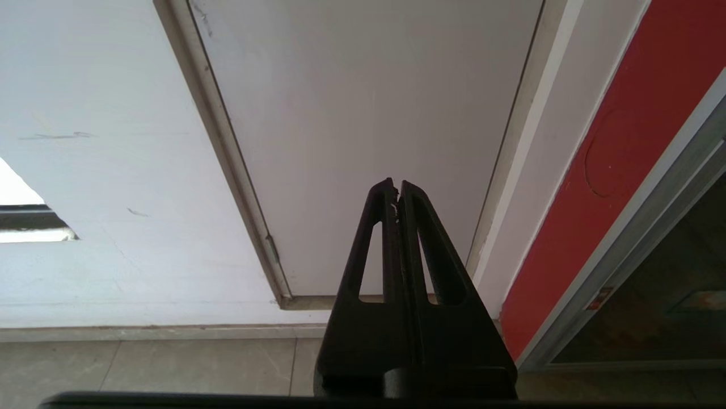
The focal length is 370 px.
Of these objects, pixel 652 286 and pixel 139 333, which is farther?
pixel 139 333

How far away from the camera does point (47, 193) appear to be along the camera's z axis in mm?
763

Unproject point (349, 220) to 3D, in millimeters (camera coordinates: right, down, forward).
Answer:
(-39, 37, 869)

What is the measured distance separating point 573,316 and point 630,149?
1.260 ft

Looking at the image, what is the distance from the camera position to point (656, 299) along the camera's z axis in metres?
0.719

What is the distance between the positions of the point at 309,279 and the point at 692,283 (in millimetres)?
855

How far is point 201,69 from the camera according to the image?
1.941 ft

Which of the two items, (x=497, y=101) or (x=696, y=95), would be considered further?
(x=497, y=101)

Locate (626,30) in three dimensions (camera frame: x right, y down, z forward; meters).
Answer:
(0.372, -0.246, 0.527)

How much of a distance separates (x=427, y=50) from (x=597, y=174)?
13.85 inches

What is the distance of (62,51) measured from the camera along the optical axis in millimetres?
545

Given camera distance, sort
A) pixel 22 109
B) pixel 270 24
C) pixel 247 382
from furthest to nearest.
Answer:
1. pixel 247 382
2. pixel 22 109
3. pixel 270 24

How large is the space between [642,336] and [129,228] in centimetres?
120.9

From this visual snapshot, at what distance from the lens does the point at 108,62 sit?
556 millimetres

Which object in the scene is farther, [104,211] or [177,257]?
[177,257]

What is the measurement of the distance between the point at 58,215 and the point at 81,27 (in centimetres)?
48.7

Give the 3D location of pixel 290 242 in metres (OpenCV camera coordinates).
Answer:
(-0.190, 0.096, 0.932)

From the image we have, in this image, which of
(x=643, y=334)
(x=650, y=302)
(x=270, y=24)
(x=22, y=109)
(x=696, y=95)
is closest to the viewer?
(x=696, y=95)

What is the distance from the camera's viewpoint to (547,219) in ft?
2.610

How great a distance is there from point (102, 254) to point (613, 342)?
1.271 m

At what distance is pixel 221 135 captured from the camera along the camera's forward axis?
2.249 feet

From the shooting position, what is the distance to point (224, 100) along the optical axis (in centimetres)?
63.5

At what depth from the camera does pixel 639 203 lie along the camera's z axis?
522mm
